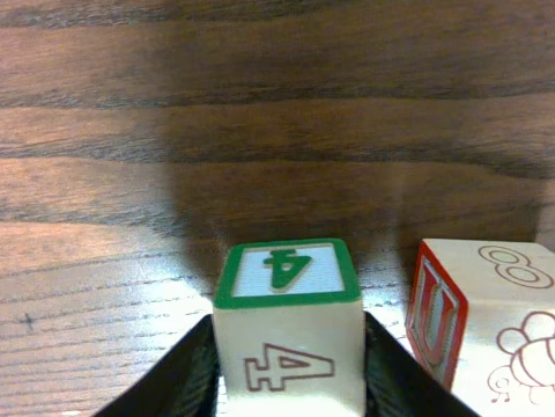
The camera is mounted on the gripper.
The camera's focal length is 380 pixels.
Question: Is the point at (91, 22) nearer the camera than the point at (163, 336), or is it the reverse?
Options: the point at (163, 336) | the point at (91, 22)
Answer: the point at (91, 22)

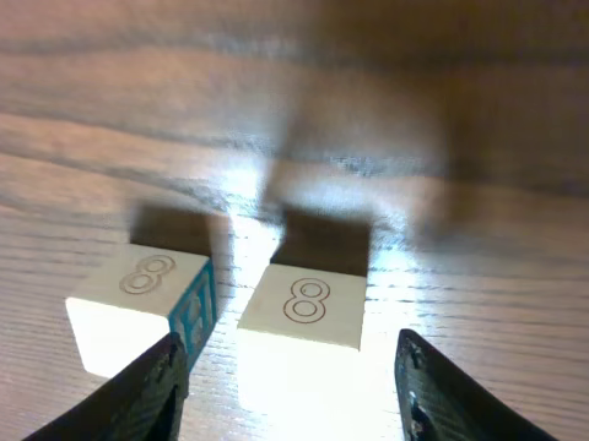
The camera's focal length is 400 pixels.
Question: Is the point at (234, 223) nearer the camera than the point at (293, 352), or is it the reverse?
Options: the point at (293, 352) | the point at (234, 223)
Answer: the point at (293, 352)

